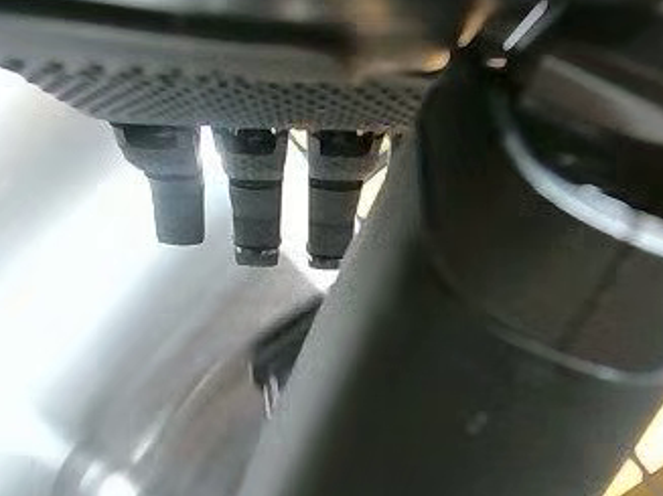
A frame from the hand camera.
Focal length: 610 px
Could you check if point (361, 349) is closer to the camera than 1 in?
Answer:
no
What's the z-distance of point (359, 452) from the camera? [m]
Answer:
0.066 m
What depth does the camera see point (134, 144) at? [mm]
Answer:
115 mm
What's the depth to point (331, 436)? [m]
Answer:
0.069 m
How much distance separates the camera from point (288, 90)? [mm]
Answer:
78 mm
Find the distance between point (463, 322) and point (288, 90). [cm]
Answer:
3.8 cm
